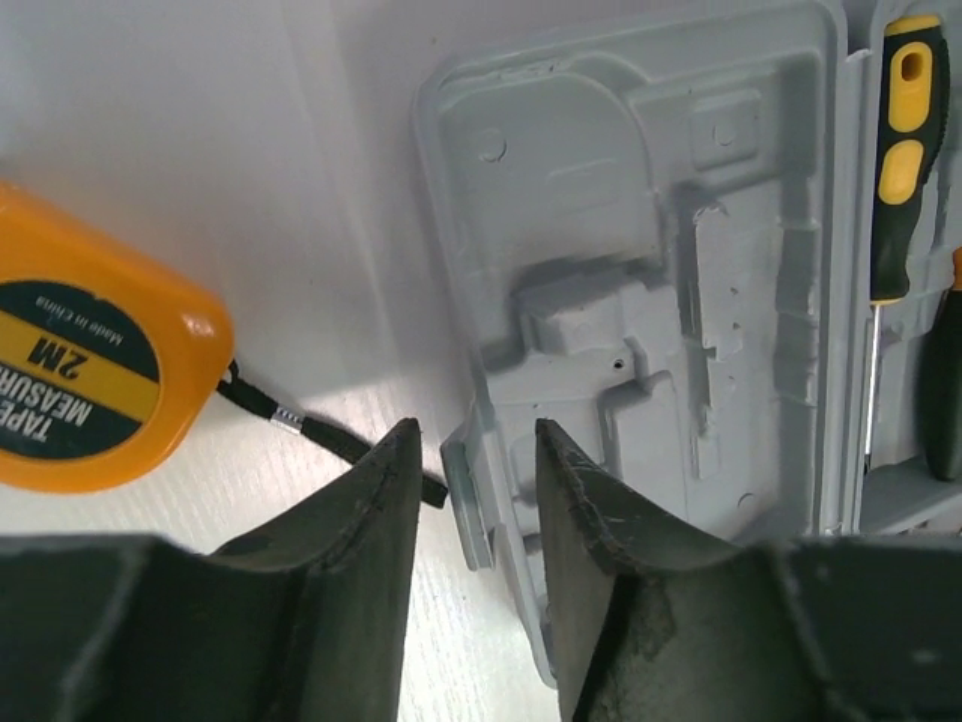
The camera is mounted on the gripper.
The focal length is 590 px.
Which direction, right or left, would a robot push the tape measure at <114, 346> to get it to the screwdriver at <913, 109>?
right

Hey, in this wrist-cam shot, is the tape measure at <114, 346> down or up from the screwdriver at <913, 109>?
down

